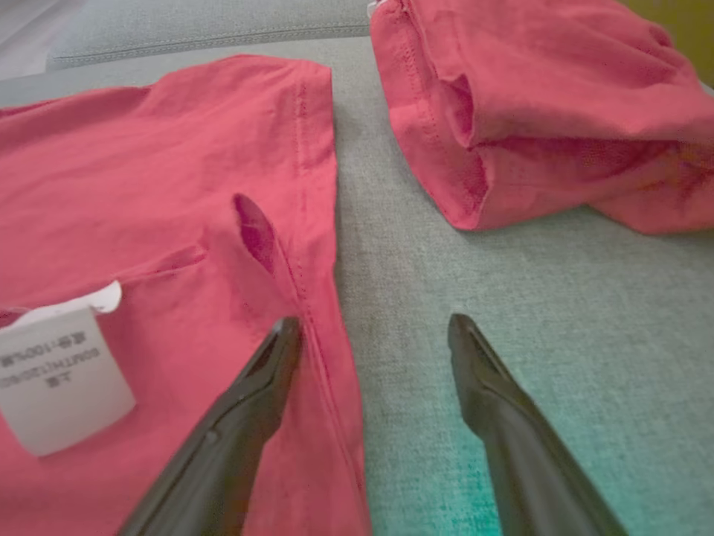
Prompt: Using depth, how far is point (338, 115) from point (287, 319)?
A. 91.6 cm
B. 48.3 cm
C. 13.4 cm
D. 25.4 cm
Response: C. 13.4 cm

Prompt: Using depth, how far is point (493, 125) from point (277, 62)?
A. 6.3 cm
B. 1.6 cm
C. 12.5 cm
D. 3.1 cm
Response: C. 12.5 cm

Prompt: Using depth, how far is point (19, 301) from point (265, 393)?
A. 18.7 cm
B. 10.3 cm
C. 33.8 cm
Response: B. 10.3 cm

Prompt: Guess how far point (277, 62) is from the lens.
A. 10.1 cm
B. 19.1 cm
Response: B. 19.1 cm

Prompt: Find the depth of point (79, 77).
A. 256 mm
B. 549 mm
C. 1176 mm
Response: A. 256 mm

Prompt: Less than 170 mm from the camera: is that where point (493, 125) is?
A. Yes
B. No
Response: A. Yes

